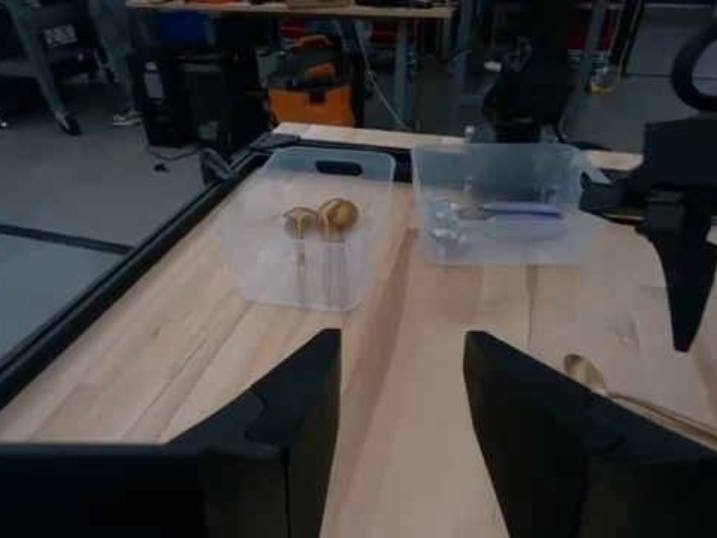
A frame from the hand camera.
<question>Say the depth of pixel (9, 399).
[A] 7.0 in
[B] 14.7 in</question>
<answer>[B] 14.7 in</answer>
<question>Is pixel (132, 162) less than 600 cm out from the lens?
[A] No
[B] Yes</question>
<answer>[B] Yes</answer>
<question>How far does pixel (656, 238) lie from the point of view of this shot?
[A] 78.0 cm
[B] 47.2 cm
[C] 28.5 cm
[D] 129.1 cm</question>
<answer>[C] 28.5 cm</answer>
